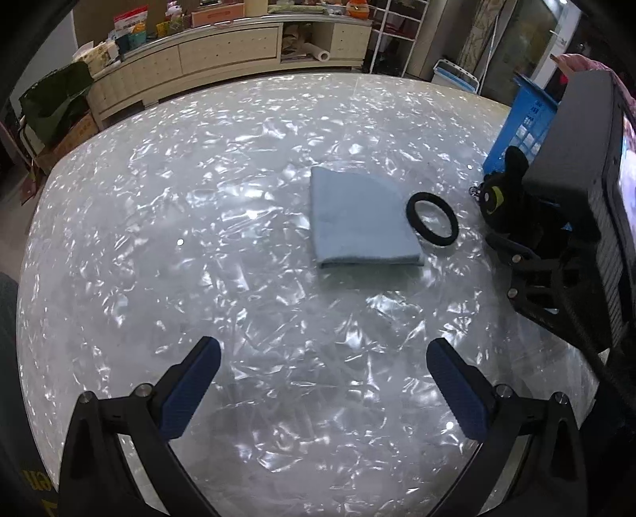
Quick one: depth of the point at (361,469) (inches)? 4.0
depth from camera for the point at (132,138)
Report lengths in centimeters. 18.8
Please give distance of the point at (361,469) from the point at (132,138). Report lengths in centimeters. 36.6
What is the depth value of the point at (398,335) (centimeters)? 13.7
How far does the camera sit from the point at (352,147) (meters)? 0.205
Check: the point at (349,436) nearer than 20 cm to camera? yep
